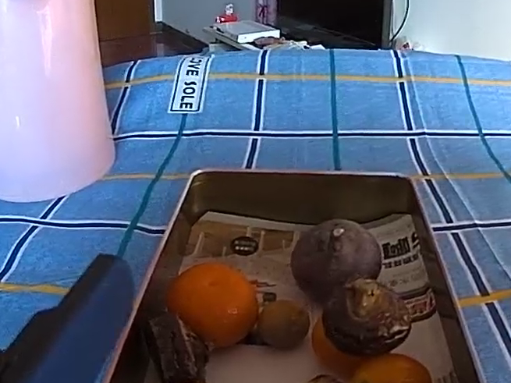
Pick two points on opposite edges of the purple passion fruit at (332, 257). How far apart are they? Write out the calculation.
Physical span ≈ 5.1 cm
Opposite edges: (293, 276), (375, 237)
Apparent span = √((375 − 293)² + (276 − 237)²) = 91 px
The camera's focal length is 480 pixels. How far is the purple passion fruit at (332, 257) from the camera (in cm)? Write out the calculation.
Depth = focal length × physical span ÷ apparent span = 480 × 5.1 ÷ 91 = 26.9 cm
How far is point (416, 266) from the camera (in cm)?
28.5
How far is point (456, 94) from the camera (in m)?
0.526
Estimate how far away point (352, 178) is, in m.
0.321
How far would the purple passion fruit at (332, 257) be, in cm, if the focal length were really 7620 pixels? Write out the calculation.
Depth = focal length × physical span ÷ apparent span = 7620 × 5.1 ÷ 91 = 427.1 cm
